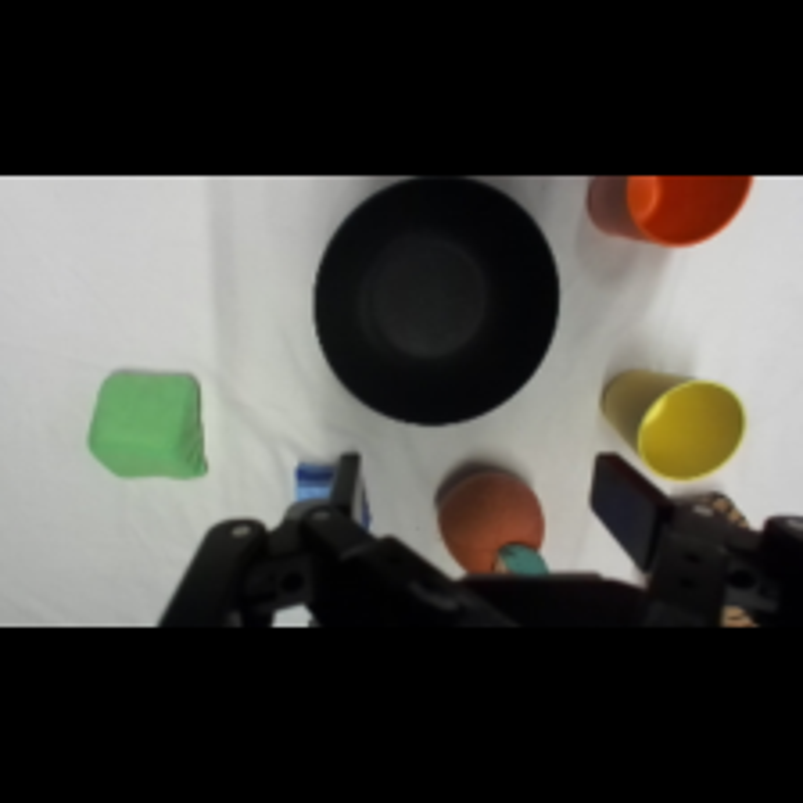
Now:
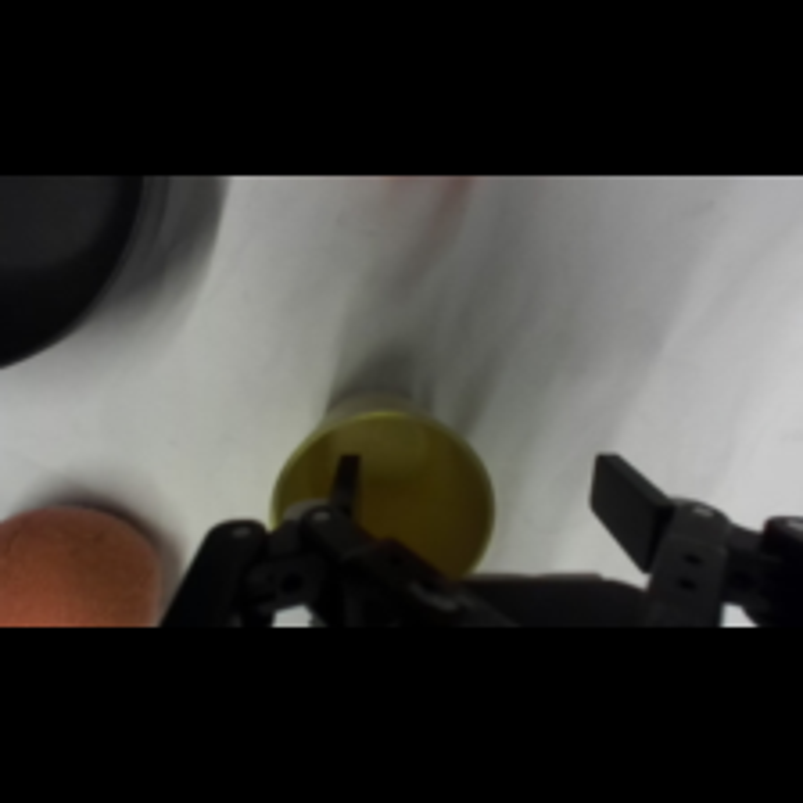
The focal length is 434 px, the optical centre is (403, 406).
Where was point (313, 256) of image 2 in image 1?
[581, 308]
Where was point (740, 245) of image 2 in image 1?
out of view
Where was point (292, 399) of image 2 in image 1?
[578, 388]
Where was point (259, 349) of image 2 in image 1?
[558, 365]
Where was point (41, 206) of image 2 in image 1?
[445, 324]
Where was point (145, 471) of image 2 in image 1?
[504, 446]
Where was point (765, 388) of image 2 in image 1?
out of view
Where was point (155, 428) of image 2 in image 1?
[508, 421]
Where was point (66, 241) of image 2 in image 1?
[458, 338]
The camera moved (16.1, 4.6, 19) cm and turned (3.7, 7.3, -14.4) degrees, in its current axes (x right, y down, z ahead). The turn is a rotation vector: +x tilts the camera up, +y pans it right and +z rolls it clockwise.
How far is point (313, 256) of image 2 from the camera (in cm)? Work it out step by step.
Match in image 1: (581, 308)
Lens distortion: small
Without the rotation = (581, 308) rotated by (-3.7, -7.3, 14.4) degrees = (533, 378)
Parallax in x = 533 - 313 = 220 px
Pixels from centre = 533 - 403 = 130 px
Depth = (focal length · move right - pixels from centre · move ahead) / parallax = (434 · 16.1 - 130 · 19) / 220 = (6987.4 - 2470) / 220 = 4517.4 / 220 = 20.5 cm
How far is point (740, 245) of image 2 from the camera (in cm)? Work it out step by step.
Match in image 1: out of view, so can't triangulate
Estimated depth ≈ 21.9 cm
